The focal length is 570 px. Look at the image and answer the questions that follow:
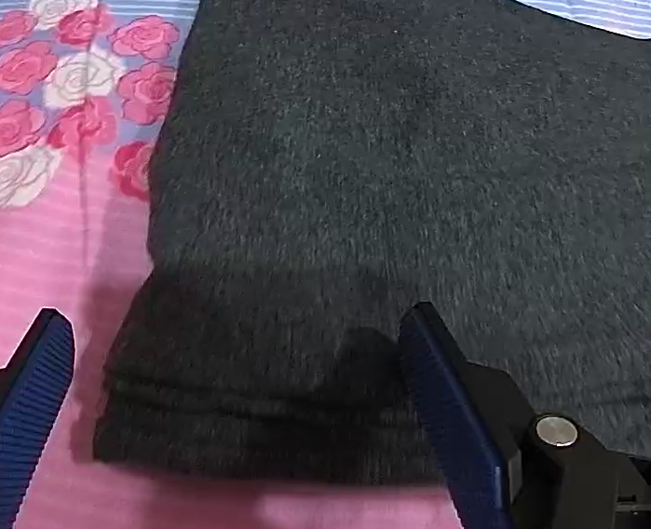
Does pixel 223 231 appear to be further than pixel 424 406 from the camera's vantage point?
Yes

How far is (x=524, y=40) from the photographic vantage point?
212mm

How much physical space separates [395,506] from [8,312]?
123mm

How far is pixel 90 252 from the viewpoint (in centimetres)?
16.9

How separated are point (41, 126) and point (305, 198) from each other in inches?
4.43

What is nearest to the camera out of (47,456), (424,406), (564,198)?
(424,406)

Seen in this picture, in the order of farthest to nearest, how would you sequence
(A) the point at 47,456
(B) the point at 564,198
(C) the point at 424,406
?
1. (B) the point at 564,198
2. (A) the point at 47,456
3. (C) the point at 424,406

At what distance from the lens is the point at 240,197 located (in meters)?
0.158

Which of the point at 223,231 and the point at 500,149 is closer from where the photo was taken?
the point at 223,231

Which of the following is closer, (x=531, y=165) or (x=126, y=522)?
(x=126, y=522)

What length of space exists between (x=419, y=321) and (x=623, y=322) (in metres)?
0.066

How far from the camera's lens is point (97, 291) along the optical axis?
0.162 metres

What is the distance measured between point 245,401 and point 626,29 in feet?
1.002

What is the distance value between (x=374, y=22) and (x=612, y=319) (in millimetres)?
136

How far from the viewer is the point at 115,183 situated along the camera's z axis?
18.4cm

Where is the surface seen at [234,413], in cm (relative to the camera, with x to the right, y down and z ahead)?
(-2.0, 3.5, 13.0)

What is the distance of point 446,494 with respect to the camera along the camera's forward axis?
140 mm

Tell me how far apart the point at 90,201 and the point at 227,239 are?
61 millimetres

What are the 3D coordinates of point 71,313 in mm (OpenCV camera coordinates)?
(-74, 16, 157)

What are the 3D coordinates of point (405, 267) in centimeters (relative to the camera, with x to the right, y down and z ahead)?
(2.1, 0.1, 15.0)

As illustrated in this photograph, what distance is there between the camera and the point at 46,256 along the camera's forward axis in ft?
0.546

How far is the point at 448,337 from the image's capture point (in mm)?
110

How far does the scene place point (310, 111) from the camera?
17.8 cm
